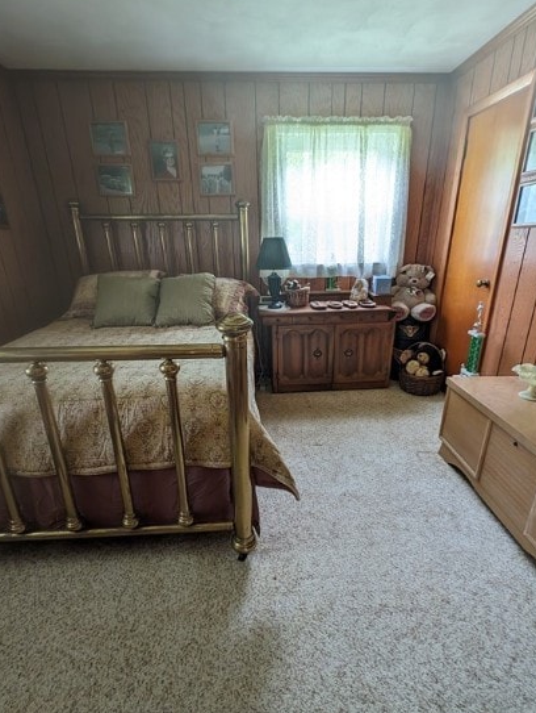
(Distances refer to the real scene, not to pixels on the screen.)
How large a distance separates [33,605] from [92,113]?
3.27 meters

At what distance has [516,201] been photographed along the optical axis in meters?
2.17

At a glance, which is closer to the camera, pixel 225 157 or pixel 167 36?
pixel 167 36

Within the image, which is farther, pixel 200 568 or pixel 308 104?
pixel 308 104

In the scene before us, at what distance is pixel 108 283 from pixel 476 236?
8.82ft

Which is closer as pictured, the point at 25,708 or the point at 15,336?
the point at 25,708

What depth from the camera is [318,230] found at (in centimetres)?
310

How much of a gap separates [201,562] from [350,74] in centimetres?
346

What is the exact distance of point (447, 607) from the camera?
4.13ft

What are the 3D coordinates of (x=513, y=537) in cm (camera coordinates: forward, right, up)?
(154, 110, -81)

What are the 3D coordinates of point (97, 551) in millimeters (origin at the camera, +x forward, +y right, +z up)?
(1536, -724, -840)

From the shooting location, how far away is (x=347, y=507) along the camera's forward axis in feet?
5.75

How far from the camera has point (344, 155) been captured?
296 centimetres

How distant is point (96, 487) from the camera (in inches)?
57.2

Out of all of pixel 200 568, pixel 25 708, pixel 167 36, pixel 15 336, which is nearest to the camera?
pixel 25 708

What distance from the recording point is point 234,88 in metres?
2.91

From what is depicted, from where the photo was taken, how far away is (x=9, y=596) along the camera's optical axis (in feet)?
4.45

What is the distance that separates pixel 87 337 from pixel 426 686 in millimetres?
2332

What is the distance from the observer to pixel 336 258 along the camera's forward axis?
10.5ft

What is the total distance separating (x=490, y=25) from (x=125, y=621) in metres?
3.58

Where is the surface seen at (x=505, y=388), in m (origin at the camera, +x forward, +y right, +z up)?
(1.81, 1.23, -0.17)

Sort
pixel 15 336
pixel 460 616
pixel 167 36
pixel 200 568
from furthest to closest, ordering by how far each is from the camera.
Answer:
1. pixel 15 336
2. pixel 167 36
3. pixel 200 568
4. pixel 460 616

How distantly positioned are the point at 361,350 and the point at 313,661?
2.21m
